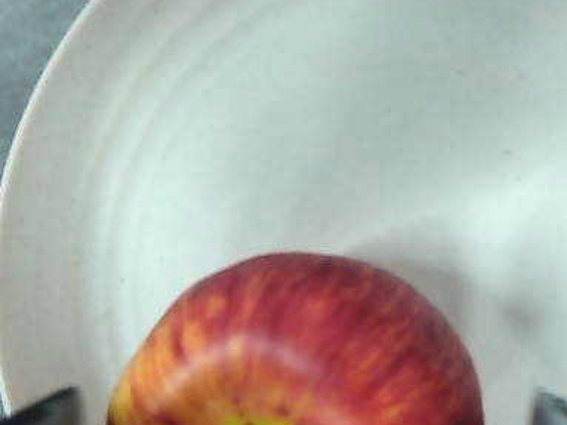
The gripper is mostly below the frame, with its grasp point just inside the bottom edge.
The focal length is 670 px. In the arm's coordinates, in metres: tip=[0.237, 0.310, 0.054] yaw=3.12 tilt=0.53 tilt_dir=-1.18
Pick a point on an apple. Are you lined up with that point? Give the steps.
Apple: at (296, 410)
Where the gripper would land: (319, 405)
Error right in the image ≈ 0.002 m
Error up in the image ≈ 0.001 m
Image right, in the arm's axes = (cos(yaw), sin(yaw)) = (cos(3.12), sin(3.12)) = (-1.000, 0.022)
Image up, in the arm's axes = (-sin(yaw), cos(yaw)) = (-0.022, -1.000)
Move = error right × image right + error up × image up = 0.002 × (-1.000, 0.022) + 0.001 × (-0.022, -1.000) = (-0.002, -0.001) m
Target = tip + move = (0.237, 0.310) + (-0.002, -0.001) = (0.235, 0.309) m
Length of the move = √((-0.002)² + (-0.001)²) = 0.002 m
Lined up (within 0.02 m)? 0.002 < 0.02, so yes
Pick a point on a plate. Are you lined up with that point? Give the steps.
Plate: at (520, 116)
Where the gripper would land: (319, 405)
Error right in the image ≈ 0.042 m
Error up in the image ≈ 0.069 m
Image right, in the arm's axes = (cos(yaw), sin(yaw)) = (cos(3.12), sin(3.12)) = (-1.000, 0.022)
Image up, in the arm's axes = (-sin(yaw), cos(yaw)) = (-0.022, -1.000)
Move = error right × image right + error up × image up = 0.042 × (-1.000, 0.022) + 0.069 × (-0.022, -1.000) = (-0.044, -0.068) m
Target = tip + move = (0.237, 0.310) + (-0.044, -0.068) = (0.193, 0.242) m
Length of the move = √((-0.044)² + (-0.068)²) = 0.081 m
Lined up (within 0.02 m)? 0.081 ≥ 0.02, so no
